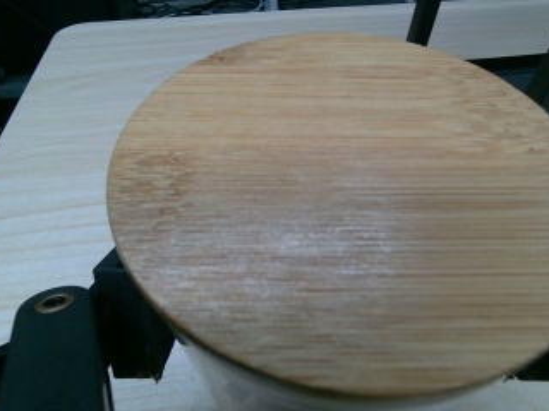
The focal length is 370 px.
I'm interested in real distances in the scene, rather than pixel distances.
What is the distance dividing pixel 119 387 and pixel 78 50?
0.273 metres

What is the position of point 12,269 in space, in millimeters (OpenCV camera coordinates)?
(-113, 28, 164)

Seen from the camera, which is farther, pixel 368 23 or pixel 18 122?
pixel 368 23

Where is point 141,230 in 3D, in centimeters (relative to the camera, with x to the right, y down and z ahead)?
(-2.3, 0.4, 6.4)

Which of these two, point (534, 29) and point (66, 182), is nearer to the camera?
point (66, 182)

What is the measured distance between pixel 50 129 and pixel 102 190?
0.072 m

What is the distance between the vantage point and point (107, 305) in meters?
0.077

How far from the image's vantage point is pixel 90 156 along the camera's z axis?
21.3 centimetres

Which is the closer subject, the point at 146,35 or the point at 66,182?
the point at 66,182

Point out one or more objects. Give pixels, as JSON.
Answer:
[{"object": "bamboo lid", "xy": [354, 206]}]

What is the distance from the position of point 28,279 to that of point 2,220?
0.042 meters

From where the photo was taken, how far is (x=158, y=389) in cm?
13.1

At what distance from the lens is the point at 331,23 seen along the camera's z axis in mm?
336

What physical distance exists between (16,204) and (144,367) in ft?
0.502

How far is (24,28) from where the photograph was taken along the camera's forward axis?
127.0 centimetres

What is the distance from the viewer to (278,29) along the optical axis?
12.85 inches

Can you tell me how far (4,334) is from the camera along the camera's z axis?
0.475ft

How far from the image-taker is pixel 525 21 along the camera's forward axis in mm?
340
